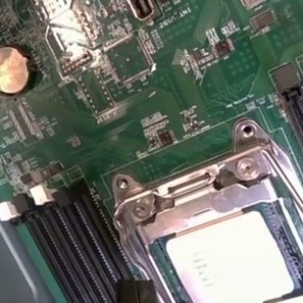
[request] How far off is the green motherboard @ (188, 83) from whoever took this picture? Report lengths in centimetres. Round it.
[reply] 16 cm.
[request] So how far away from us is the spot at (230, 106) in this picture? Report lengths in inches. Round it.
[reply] 6 in.
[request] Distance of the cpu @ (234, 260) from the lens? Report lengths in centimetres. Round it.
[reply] 17 cm.
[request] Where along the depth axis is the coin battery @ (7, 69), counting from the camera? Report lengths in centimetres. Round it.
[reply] 17 cm.
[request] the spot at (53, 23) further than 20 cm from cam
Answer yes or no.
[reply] No.
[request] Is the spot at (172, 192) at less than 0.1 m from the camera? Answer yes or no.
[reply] No.
